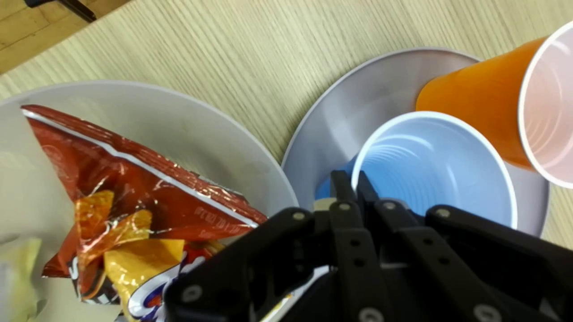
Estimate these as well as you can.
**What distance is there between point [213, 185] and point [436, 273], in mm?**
Straight line: 119 mm.

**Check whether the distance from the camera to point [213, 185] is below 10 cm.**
nope

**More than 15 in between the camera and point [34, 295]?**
nope

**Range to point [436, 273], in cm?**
That's 8.4 cm.

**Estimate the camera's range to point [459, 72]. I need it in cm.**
Its depth is about 24.7 cm.

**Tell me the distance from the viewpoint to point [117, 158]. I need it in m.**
Roughly 0.158 m from the viewpoint.

